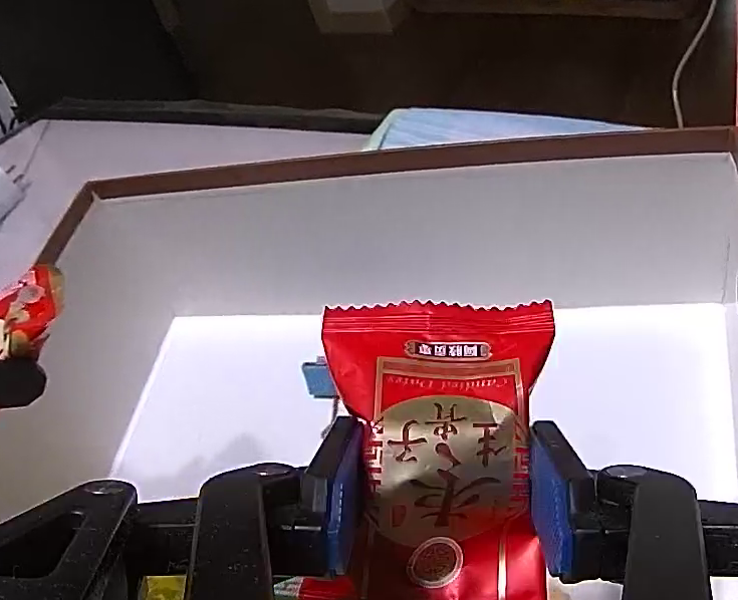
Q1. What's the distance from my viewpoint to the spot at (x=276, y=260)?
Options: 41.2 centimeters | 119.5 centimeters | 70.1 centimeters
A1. 41.2 centimeters

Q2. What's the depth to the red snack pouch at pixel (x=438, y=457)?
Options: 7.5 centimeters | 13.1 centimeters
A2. 13.1 centimeters

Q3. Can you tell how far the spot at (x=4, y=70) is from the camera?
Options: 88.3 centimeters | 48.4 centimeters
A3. 88.3 centimeters

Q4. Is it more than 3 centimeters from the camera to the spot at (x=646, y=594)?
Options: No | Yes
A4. Yes

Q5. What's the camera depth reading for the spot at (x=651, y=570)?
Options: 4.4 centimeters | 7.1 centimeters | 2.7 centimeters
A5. 7.1 centimeters

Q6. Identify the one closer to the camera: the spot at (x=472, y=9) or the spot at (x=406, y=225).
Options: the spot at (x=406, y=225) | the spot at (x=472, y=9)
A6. the spot at (x=406, y=225)

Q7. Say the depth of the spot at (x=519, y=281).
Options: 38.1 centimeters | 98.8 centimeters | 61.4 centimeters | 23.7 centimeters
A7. 38.1 centimeters

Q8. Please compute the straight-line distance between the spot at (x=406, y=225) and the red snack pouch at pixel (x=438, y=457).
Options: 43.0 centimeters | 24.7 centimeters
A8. 24.7 centimeters

